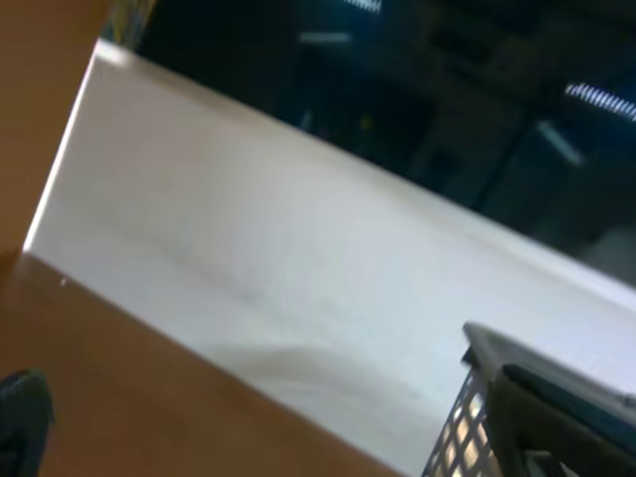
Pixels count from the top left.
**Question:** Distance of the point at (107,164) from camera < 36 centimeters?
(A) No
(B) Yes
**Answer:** (A)

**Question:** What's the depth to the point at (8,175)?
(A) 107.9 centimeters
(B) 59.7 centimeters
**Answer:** (B)

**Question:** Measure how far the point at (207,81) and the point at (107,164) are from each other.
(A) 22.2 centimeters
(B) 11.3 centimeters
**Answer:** (A)

